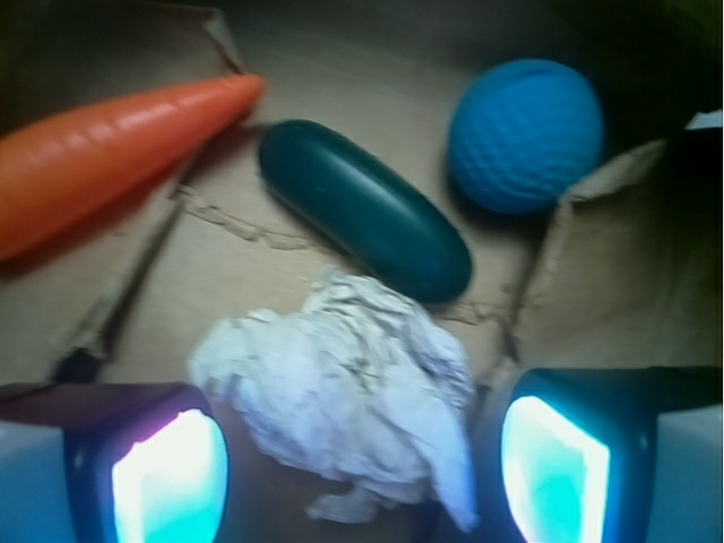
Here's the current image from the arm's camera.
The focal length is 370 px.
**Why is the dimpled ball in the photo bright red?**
It isn't red; it's blue.

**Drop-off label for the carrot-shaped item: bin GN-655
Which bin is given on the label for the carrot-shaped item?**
The label gives bin GN-655.

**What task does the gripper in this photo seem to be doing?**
Picking up loose items

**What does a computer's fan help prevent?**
Overheating

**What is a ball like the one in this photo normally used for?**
Playing games or sports

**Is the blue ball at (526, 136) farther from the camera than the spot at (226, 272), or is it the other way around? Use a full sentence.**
Of the blue ball at (526, 136) and the spot at (226, 272), the one farther from the camera is the spot at (226, 272).

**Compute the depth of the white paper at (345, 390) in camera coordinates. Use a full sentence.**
The distance between the lens and the white paper at (345, 390) is 0.073 metres.

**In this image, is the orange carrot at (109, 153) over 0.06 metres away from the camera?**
Yes

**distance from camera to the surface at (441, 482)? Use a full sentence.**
The surface at (441, 482) lies at roughly 0.062 metres from the camera.

